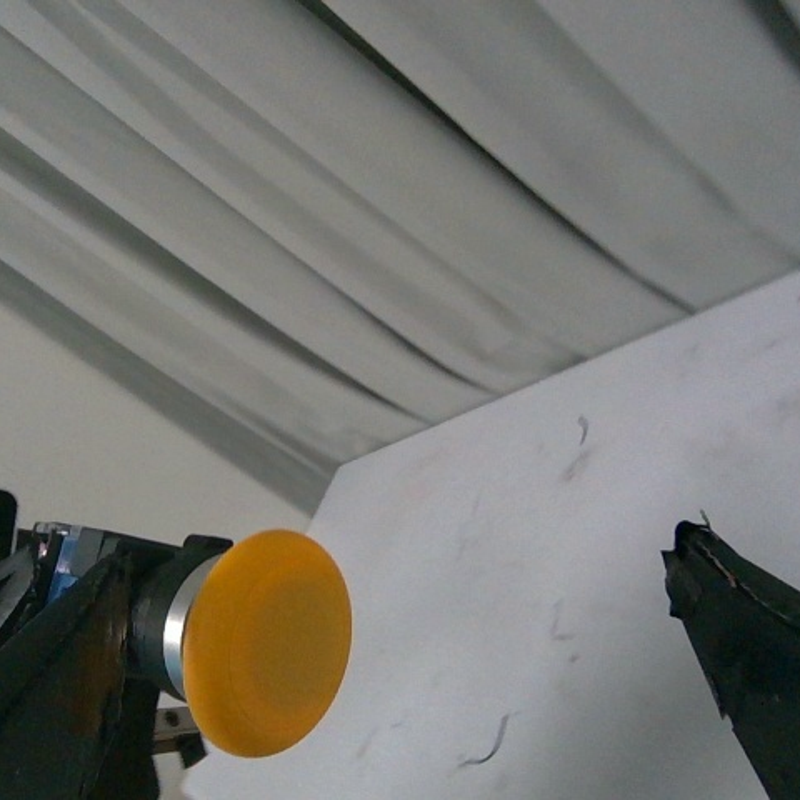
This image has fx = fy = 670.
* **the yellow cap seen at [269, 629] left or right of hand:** Left
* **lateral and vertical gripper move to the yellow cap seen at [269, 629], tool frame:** Left by 1.7 centimetres; down by 2.4 centimetres
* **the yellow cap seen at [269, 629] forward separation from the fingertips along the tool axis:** 0.7 centimetres
